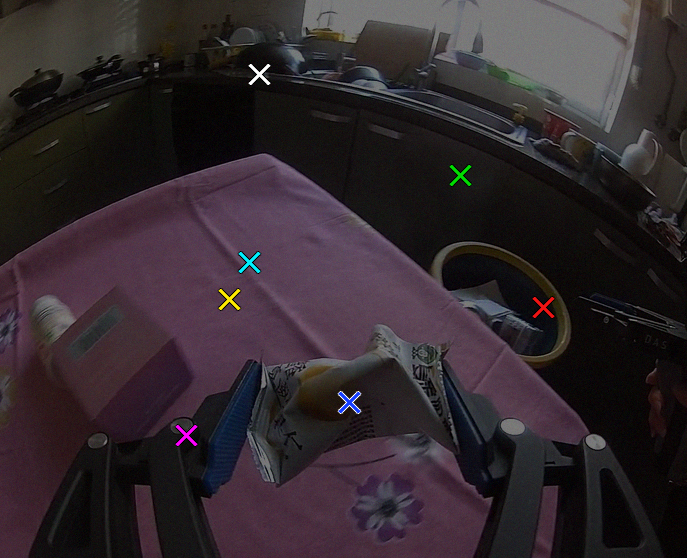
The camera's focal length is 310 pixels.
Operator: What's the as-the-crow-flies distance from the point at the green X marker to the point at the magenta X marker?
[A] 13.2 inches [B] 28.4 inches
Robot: [B]
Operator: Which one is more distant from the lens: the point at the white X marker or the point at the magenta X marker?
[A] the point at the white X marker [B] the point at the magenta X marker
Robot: [A]
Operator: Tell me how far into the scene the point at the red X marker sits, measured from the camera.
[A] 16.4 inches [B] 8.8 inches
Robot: [A]
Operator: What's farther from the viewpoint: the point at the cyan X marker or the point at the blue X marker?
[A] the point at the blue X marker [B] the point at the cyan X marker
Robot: [B]
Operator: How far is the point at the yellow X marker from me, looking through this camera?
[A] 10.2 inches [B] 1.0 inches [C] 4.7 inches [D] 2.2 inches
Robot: [A]
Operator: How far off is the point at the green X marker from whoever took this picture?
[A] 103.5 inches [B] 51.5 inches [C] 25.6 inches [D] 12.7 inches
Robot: [C]
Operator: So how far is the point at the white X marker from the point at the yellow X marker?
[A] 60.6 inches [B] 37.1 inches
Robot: [B]
